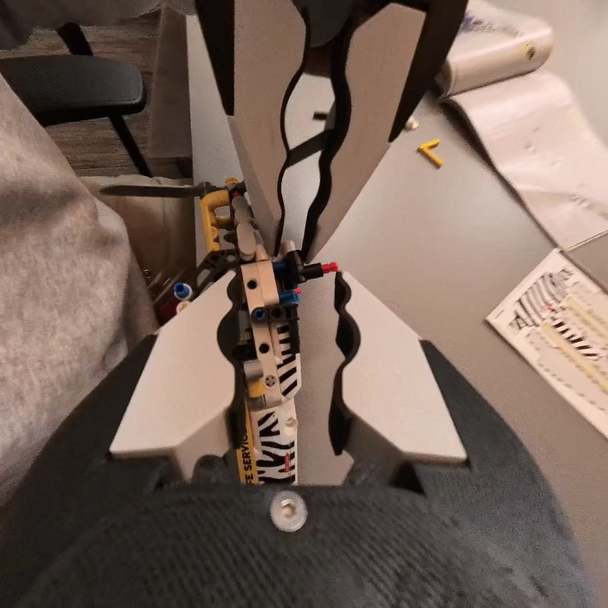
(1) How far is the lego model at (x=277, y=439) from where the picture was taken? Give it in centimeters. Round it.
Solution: 14
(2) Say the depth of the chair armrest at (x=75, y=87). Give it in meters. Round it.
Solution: 0.32
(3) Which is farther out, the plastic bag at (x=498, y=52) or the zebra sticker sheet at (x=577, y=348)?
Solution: plastic bag
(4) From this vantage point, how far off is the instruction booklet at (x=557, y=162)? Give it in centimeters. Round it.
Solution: 30
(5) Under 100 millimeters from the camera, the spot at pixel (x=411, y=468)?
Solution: Yes.
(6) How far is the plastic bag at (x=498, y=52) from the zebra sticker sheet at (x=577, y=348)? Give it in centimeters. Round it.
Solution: 29
